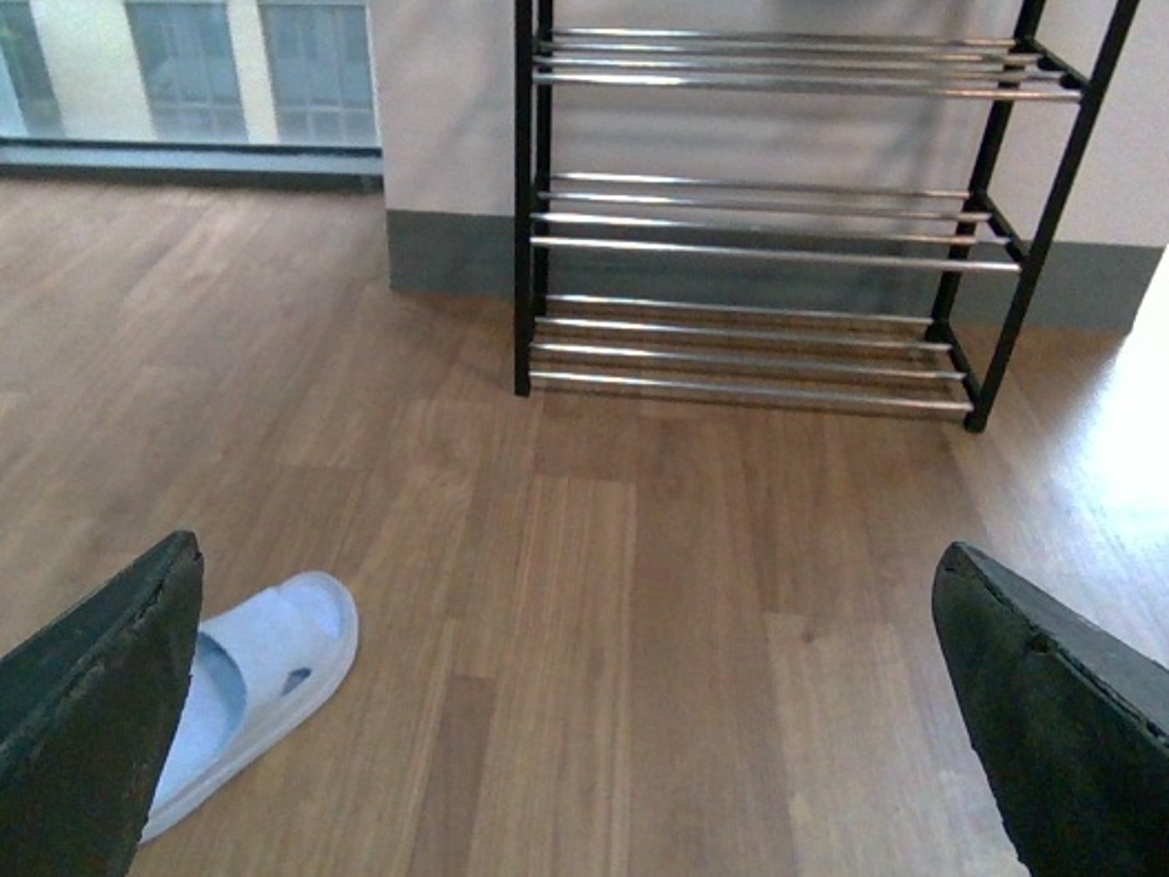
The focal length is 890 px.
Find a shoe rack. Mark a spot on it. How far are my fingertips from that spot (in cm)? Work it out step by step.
Where the fingertips would meet: pixel (566, 564), depth ≈ 10.0 cm
Shoe rack: pixel (815, 356), depth ≈ 106.1 cm
Forward = object depth - fingertip depth = 106.1 - 10.0 = 96.1 cm
Right of the fingertips ≈ 37.4 cm
Down from the fingertips ≈ -3.4 cm
Total distance = √(forward² + right² + down²) = √(96.1² + 37.4² + (-3.4)²) = 103.2 cm
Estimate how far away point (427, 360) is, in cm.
105.5
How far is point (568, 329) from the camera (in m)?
1.120
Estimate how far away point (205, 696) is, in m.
0.626
